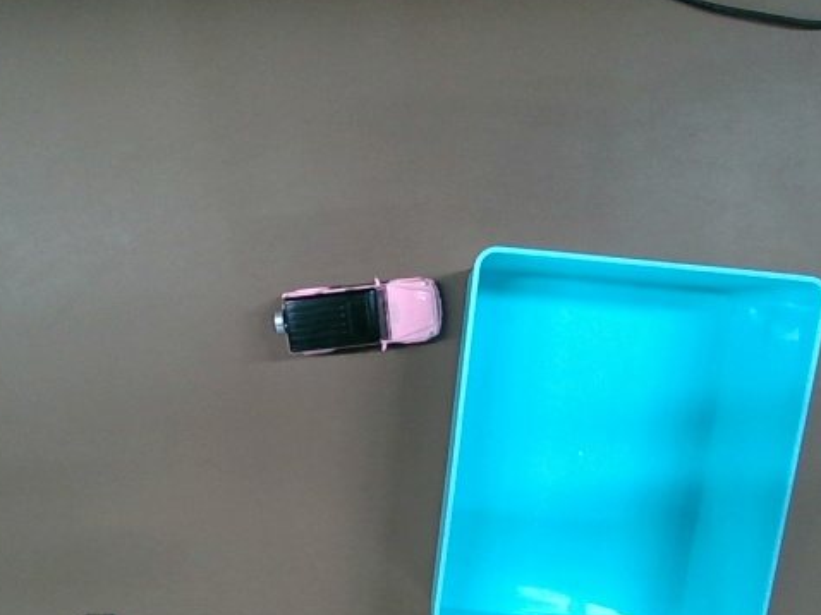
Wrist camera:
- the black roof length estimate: 7 cm
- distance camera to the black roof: 52 cm
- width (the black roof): 4 cm
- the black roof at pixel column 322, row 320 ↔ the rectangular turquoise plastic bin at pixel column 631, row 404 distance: 27 cm
